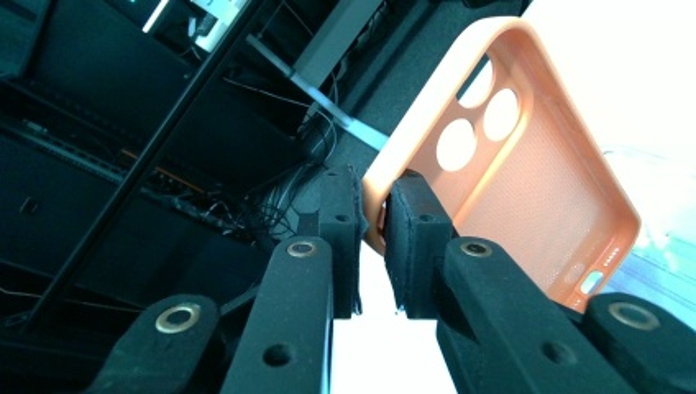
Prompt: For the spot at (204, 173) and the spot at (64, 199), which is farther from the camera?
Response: spot at (204, 173)

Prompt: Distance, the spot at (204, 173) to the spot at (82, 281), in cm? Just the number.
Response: 70.4

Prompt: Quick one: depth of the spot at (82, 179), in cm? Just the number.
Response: 107.6

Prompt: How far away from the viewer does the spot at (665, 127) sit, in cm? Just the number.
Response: 20.0

